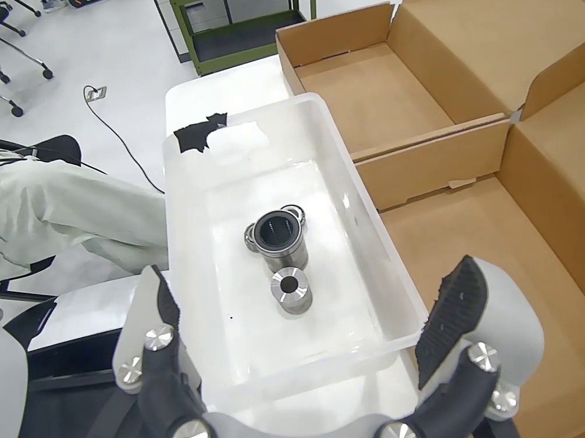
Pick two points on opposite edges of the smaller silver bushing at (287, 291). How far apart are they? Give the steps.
True size ≈ 3.7 cm
Edges: (273, 296), (309, 284)
Apparent size = √((309 − 273)² + (296 − 284)²) = 38 px
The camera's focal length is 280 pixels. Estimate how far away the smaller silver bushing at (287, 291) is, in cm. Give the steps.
Distance = focal length × true size / apparent size = 280 × 3.7 / 38 = 27.3 cm
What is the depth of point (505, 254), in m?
0.308
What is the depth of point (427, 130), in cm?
39.7
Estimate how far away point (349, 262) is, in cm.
33.0
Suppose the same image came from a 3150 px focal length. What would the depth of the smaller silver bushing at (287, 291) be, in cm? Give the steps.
Distance = focal length × true size / apparent size = 3150 × 3.7 / 38 = 306.7 cm
